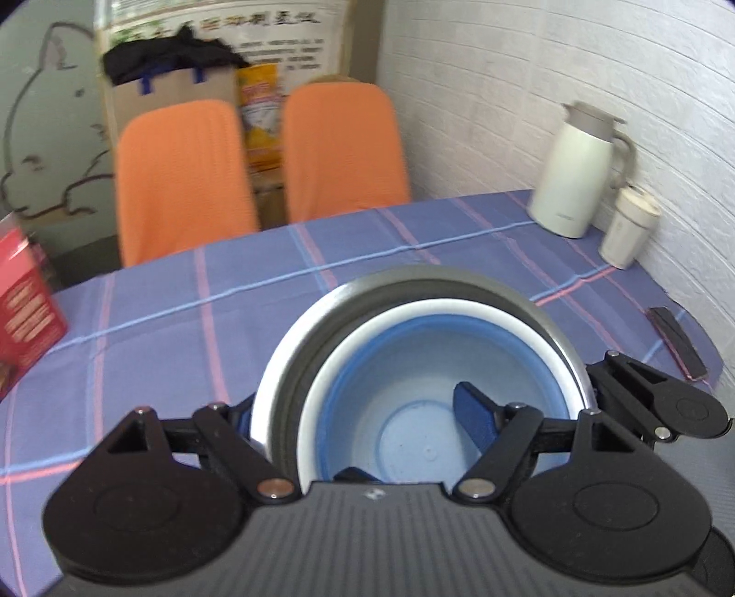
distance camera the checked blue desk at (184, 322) 349 mm
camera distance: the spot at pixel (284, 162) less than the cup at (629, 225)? No
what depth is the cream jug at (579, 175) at 499 mm
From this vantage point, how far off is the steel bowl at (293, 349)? 118 mm
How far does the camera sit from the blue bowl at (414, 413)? 150 mm
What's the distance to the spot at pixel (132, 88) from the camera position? 668 mm
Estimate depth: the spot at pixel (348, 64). 1113 mm
